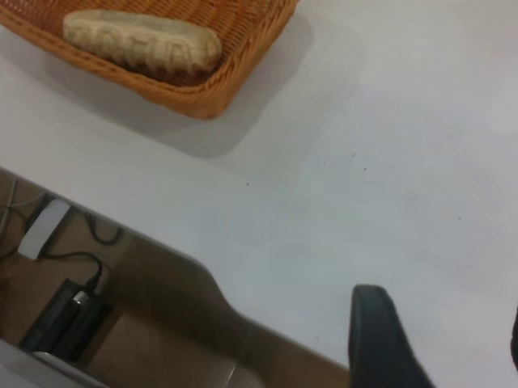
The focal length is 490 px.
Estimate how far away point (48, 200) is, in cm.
126.4
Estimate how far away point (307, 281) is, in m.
0.409
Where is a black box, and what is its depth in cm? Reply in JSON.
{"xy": [65, 319], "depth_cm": 107.8}
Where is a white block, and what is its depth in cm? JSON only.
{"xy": [44, 229], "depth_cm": 121.0}
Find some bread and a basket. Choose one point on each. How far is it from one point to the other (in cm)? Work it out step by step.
Bread: at (142, 40), depth ~ 42.1 cm
Basket: at (243, 61), depth ~ 38.5 cm
Gap in the image plane ~ 9.1 cm
Depth gap = 42.1 - 38.5 = 3.6 cm
Total distance = sqrt(gap in the image plane**2 + depth gap**2) = sqrt(9.1**2 + 3.6**2) = 9.8 cm
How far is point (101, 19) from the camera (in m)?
0.432
